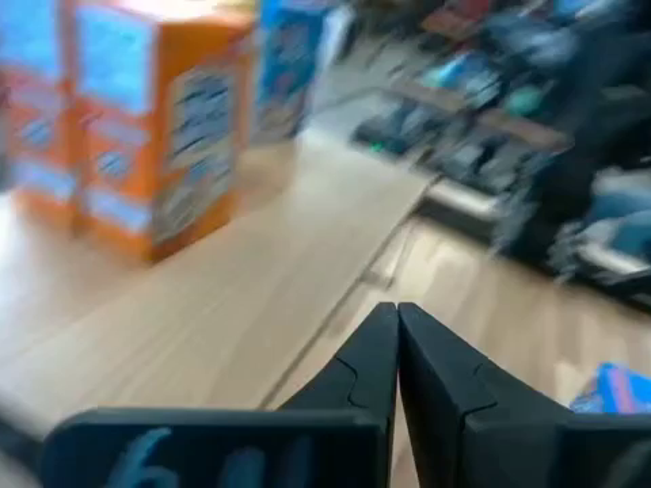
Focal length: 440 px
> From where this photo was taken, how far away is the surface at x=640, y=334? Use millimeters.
roughly 562 mm
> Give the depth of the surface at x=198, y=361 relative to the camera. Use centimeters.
roughly 19.4 cm
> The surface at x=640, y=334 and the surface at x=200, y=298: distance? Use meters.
roughly 0.604 m
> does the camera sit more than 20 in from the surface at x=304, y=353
nope
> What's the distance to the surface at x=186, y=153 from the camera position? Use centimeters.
roughly 22.0 cm
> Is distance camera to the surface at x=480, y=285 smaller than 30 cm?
nope
